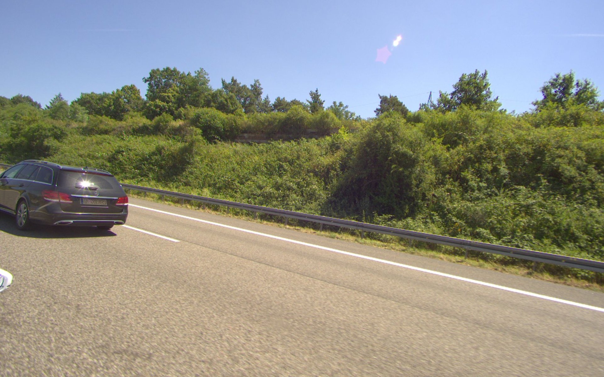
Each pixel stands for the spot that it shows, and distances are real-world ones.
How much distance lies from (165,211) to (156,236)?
6868 millimetres

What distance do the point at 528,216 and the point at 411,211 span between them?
4957mm

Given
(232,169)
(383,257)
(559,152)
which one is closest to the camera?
(383,257)

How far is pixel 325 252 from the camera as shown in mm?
9181

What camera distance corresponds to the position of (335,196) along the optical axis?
18.5 meters

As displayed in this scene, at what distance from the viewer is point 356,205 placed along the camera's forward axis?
17775 millimetres

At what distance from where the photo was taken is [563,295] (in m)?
7.50

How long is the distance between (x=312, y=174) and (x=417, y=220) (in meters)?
7.12

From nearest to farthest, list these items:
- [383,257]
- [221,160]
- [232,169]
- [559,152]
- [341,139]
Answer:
[383,257], [559,152], [341,139], [232,169], [221,160]

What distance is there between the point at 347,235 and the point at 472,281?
6744mm

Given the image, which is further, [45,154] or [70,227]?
[45,154]

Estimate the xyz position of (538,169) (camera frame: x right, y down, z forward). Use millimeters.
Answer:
(12546, -1429, 16581)

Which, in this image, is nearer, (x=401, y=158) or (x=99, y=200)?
(x=99, y=200)

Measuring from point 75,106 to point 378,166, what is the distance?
78776 millimetres

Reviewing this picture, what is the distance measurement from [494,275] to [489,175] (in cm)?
884

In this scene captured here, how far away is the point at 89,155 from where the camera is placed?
34.9m

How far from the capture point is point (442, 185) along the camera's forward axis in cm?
1636

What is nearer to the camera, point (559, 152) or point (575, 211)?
point (575, 211)

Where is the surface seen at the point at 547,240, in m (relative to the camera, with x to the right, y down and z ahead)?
(8.91, 1.54, 11.30)

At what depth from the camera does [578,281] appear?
408 inches

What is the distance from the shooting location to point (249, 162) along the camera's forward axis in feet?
82.1

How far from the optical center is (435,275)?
7897 millimetres

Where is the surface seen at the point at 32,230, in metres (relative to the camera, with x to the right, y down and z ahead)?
(-5.99, 0.71, 6.87)
